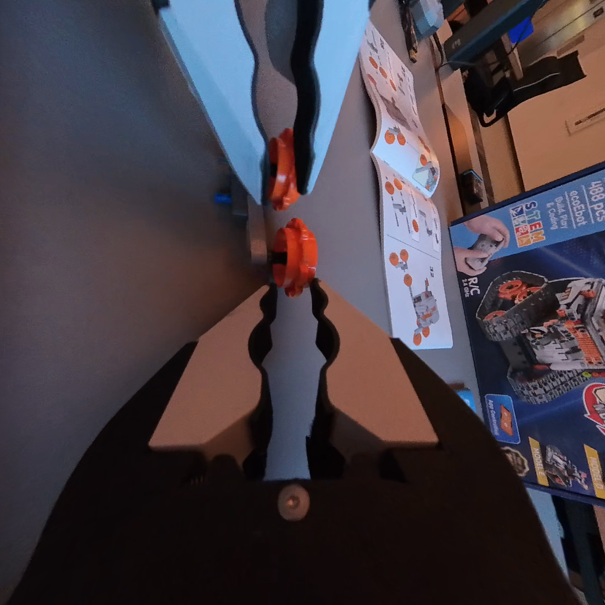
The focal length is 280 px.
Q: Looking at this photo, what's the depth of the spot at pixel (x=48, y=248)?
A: Somewhere near 94mm.
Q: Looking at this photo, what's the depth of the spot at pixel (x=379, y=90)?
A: Somewhere near 289mm.
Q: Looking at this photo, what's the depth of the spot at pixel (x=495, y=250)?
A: Somewhere near 334mm.
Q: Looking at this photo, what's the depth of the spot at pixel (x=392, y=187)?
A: Somewhere near 266mm.
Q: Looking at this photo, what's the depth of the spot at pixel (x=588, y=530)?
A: Somewhere near 1197mm.
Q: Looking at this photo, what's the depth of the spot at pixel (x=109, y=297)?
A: Somewhere near 103mm.
